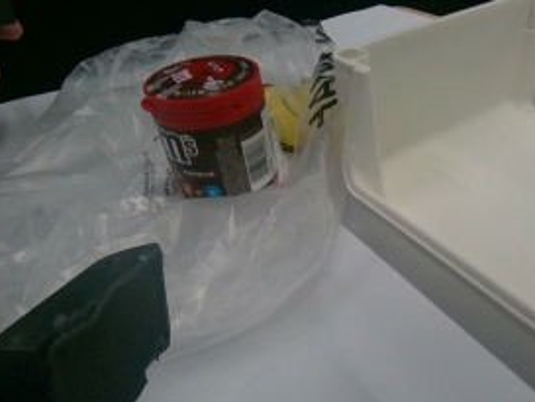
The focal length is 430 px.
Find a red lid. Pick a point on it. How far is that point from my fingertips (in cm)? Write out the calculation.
Where the fingertips would meet: pixel (364, 259), depth ≈ 11.2 cm
Red lid: pixel (204, 91), depth ≈ 21.7 cm
Forward = object depth - fingertip depth = 21.7 - 11.2 = 10.5 cm
Right of the fingertips ≈ -7.3 cm
Down from the fingertips ≈ -8.0 cm
Distance = sqrt(forward^2 + right^2 + down^2) = sqrt(10.5^2 + (-7.3)^2 + (-8.0)^2) = 15.1 cm
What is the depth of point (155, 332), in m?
0.081
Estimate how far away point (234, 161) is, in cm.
23.9
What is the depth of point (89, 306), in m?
0.065
